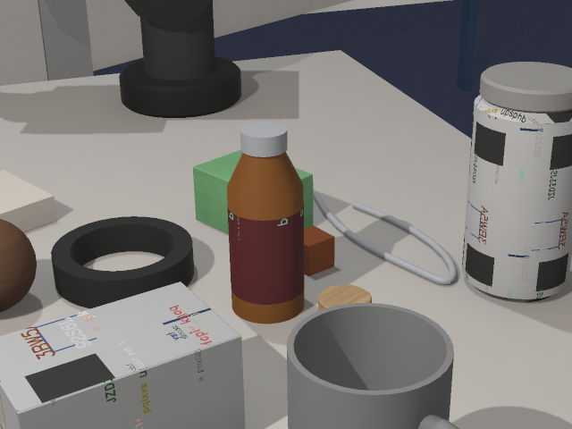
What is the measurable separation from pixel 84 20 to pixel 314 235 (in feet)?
4.903

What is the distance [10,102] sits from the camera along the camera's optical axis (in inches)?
42.27

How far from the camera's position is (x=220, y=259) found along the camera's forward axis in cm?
71.8

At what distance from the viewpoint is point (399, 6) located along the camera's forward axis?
5.453 m

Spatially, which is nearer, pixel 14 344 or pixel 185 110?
pixel 14 344

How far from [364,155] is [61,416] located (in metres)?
0.518

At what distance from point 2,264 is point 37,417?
19.7cm

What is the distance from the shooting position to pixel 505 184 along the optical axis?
0.616 meters

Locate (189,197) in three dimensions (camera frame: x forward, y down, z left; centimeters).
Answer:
(82.4, -1.4, 8.4)

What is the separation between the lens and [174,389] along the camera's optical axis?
483mm

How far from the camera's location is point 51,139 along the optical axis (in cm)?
96.1

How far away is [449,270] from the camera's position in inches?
27.21

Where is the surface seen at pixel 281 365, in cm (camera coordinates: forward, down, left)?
(58.9, 9.4, 0.3)

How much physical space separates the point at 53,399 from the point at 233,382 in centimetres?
10.1

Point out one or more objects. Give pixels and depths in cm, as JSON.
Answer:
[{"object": "cube", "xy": [317, 250], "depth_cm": 68.9}]

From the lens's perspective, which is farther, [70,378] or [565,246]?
[565,246]

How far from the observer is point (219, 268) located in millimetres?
705

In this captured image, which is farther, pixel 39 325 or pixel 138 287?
pixel 138 287
